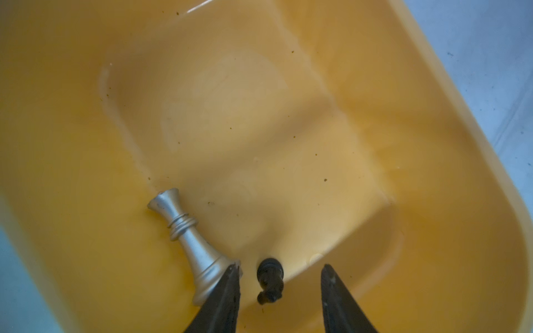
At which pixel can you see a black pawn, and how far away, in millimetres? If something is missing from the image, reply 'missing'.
[270, 281], 110 mm

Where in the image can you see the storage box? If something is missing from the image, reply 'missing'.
[316, 86]

